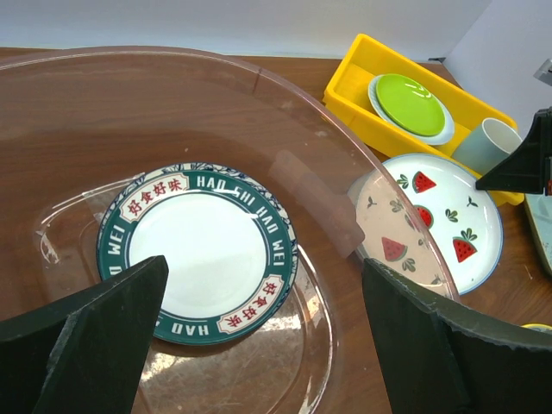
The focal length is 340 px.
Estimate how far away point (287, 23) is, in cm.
62.0
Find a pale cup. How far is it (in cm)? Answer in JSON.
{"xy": [487, 145], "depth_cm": 52.8}
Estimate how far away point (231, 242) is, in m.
0.381
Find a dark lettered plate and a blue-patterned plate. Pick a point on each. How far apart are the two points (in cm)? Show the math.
Dark lettered plate: pixel (199, 250), depth ≈ 36.3 cm
Blue-patterned plate: pixel (183, 166), depth ≈ 40.8 cm
Difference across the image ≈ 10.1 cm
Depth difference = 40.8 − 36.3 = 4.5 cm
Distance = √(difference across the image² + depth difference²) = √(10.1² + 4.5²) = 11.1 cm
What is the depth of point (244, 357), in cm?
34.5
